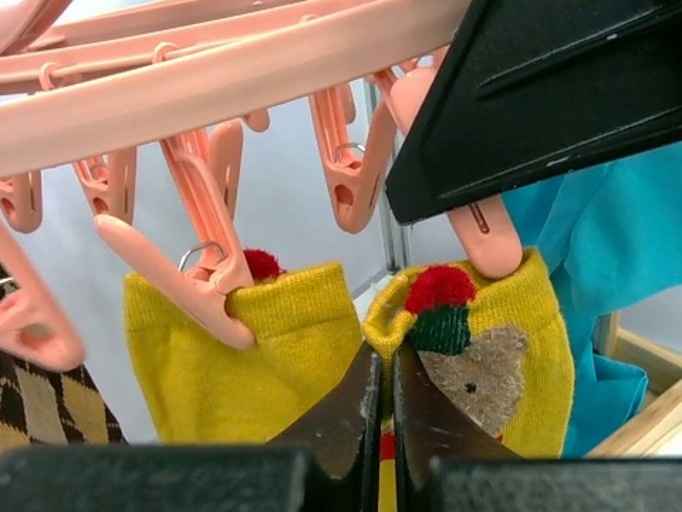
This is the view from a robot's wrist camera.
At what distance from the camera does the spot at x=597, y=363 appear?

Approximately 21.6 in.

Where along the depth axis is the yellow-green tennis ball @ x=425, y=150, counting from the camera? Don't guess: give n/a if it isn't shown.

n/a

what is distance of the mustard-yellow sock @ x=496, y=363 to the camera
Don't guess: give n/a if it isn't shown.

Approximately 5.8 in.

